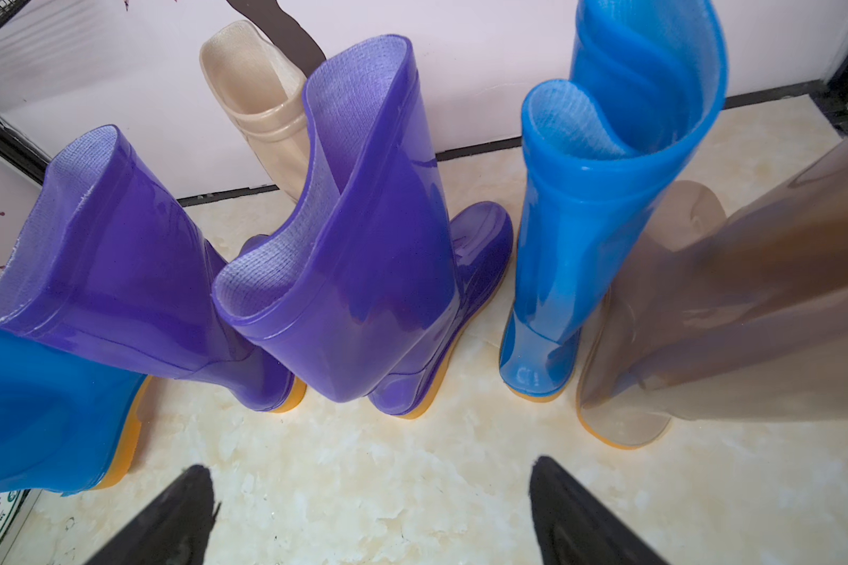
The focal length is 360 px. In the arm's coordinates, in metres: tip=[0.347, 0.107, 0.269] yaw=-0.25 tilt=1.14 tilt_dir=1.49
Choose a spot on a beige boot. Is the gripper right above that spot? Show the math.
Beige boot: pixel (254, 81)
Spot straight below the gripper: (480, 541)
Gap right in the image ~ -0.100 m
Gap up in the image ~ 0.268 m
Image right, in the arm's axes = (cos(yaw), sin(yaw)) = (cos(-0.25), sin(-0.25)) = (0.969, -0.247)
Image up, in the arm's axes = (-sin(yaw), cos(yaw)) = (0.247, 0.969)
Move = gap right * image right + gap up * image up = -0.100 * (0.969, -0.247) + 0.268 * (0.247, 0.969) = (-0.031, 0.284) m
Goal = tip + move = (0.347, 0.107) + (-0.031, 0.284) = (0.316, 0.391) m
Distance to move = sqrt((-0.031)**2 + 0.284**2) = 0.286 m
Lined up (within 0.02 m)? 0.286 >= 0.02, so no
